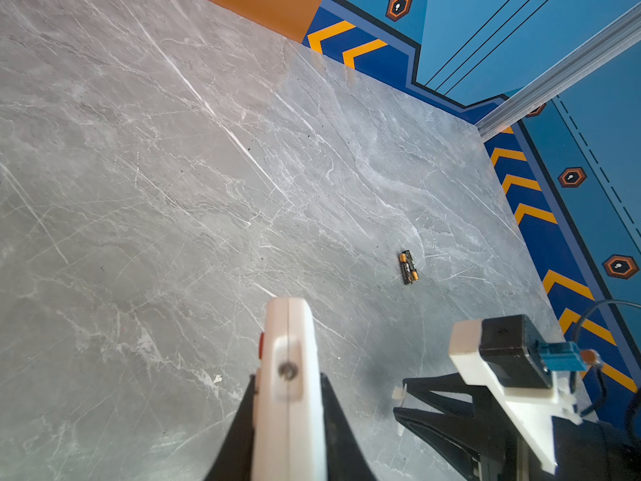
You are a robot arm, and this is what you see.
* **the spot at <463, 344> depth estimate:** 19.7 centimetres
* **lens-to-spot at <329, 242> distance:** 36.4 centimetres
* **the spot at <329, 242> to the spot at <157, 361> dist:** 23.0 centimetres
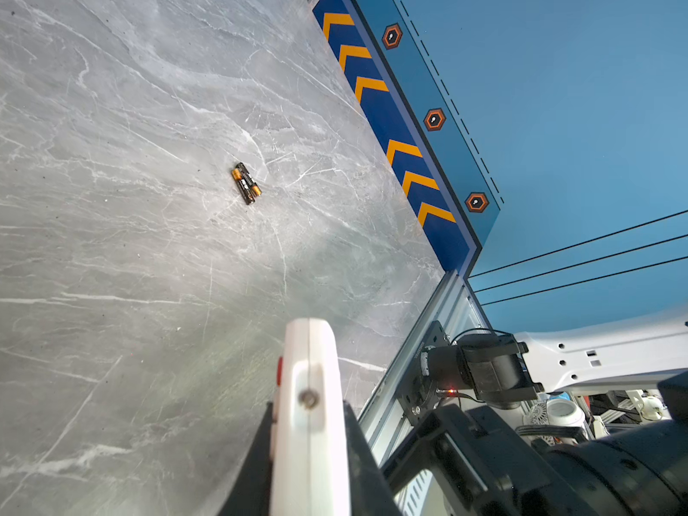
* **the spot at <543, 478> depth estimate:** 14.0 centimetres
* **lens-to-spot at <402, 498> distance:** 37.6 centimetres
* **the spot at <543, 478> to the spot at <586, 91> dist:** 62.8 centimetres
